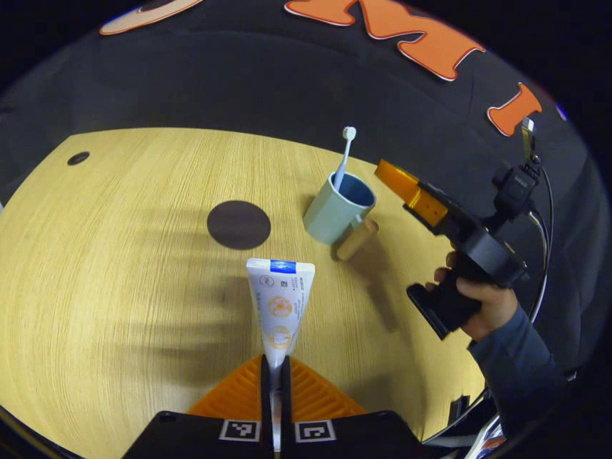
- line length the white toothpaste tube at (x=285, y=301) to the light blue cup at (x=339, y=209): 21 cm
- foreground pick, the white toothpaste tube at (x=285, y=301) vs the dark round coaster at (x=237, y=219): The white toothpaste tube
- the dark round coaster at (x=237, y=219) width, estimated: 9 cm
- the light blue cup at (x=339, y=209) camera range: 29 cm
